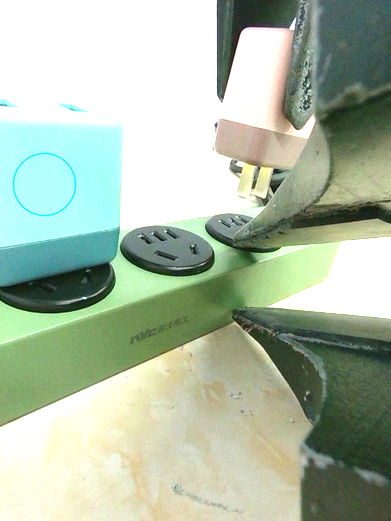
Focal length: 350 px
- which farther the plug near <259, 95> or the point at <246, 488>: plug near <259, 95>
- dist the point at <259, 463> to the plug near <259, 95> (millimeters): 122
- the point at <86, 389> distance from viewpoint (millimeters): 109
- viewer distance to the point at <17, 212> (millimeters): 87
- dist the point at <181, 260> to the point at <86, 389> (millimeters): 54
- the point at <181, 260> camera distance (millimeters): 128
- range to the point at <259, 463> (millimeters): 97
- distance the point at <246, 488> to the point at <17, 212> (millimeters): 93
